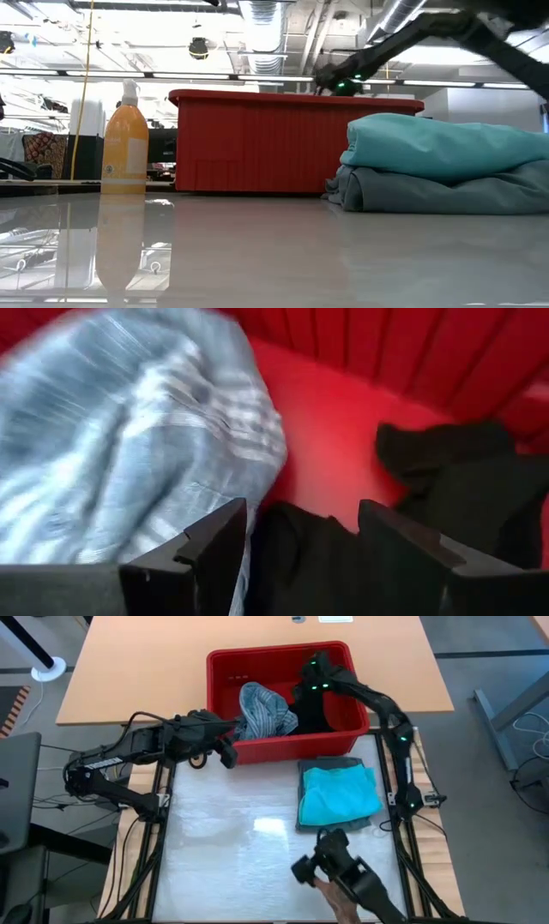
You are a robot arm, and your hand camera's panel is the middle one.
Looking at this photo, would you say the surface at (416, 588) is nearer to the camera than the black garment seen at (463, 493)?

Yes

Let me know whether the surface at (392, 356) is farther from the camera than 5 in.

Yes

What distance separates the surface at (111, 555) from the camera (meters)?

0.180 m

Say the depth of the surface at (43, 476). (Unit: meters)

0.197 m

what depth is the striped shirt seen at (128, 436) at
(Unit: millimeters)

184 mm

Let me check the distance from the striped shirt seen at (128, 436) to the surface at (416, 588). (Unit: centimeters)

18.2 cm

